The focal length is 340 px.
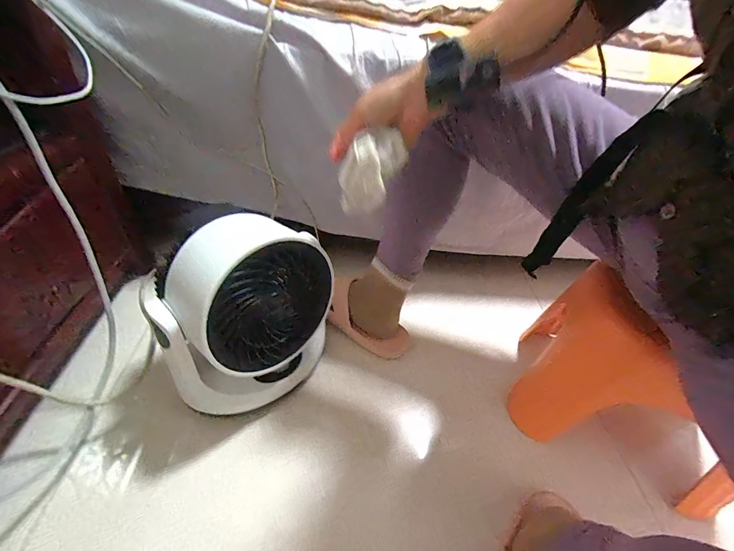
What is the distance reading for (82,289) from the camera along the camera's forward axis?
53.5 centimetres

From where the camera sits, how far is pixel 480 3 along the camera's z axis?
57.4 centimetres

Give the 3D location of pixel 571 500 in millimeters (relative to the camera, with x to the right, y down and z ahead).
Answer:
(409, 450, 687)

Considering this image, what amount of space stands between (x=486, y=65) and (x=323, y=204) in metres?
0.435

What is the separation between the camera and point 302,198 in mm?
698

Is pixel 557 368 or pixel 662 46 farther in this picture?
pixel 662 46

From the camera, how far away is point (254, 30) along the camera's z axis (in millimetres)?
535

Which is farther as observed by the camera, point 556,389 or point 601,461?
point 601,461

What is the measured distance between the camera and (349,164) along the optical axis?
1.368 feet

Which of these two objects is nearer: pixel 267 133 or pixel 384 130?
pixel 384 130

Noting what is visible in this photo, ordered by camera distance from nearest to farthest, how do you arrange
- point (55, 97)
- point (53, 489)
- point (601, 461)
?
point (55, 97), point (53, 489), point (601, 461)

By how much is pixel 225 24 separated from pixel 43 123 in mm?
326

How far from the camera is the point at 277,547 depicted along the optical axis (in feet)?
1.422

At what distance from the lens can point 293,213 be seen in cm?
71.2

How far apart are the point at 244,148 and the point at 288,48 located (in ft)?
0.715

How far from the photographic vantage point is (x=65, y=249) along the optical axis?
19.51 inches

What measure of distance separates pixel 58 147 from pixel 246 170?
30.0 centimetres

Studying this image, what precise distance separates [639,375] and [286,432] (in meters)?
0.482

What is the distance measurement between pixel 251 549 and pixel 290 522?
52 mm

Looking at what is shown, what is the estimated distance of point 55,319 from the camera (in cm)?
51.0

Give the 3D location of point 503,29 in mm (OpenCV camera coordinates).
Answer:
(133, -240, 335)

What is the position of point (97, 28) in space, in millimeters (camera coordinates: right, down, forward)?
(-398, -365, 507)

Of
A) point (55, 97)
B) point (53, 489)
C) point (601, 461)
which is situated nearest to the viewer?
point (55, 97)
